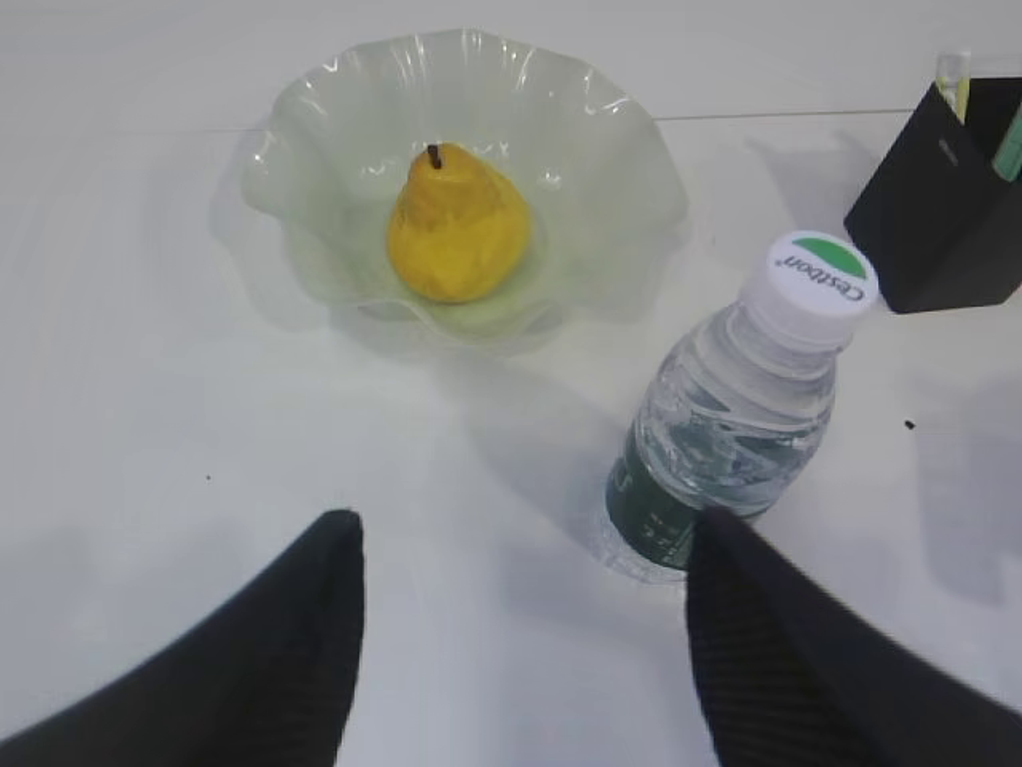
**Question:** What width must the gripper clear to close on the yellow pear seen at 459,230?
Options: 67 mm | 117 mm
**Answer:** 67 mm

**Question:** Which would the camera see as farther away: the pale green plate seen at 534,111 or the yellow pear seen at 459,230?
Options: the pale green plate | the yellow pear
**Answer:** the pale green plate

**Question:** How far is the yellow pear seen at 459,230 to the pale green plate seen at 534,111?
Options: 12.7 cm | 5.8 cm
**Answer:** 12.7 cm

